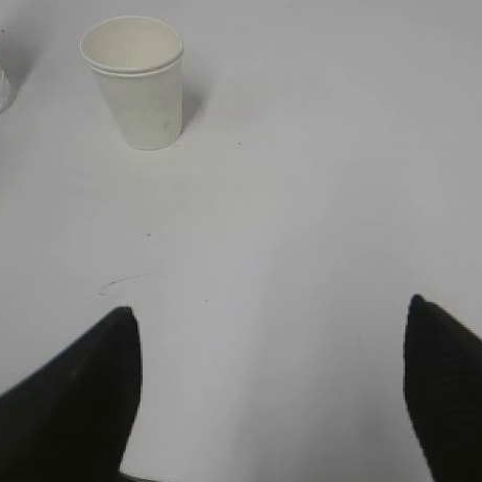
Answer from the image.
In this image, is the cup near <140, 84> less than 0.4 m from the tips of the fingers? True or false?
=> True.
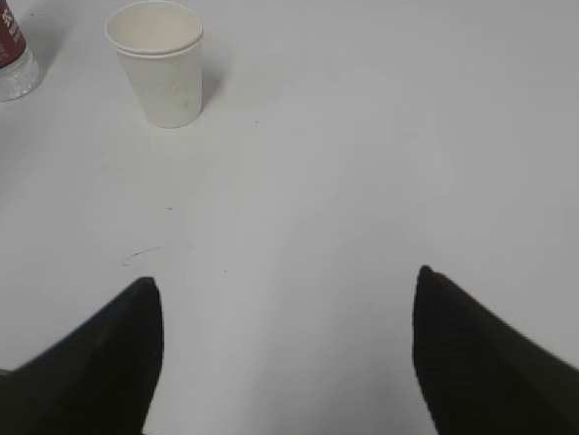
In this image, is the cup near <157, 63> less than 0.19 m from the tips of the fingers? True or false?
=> False.
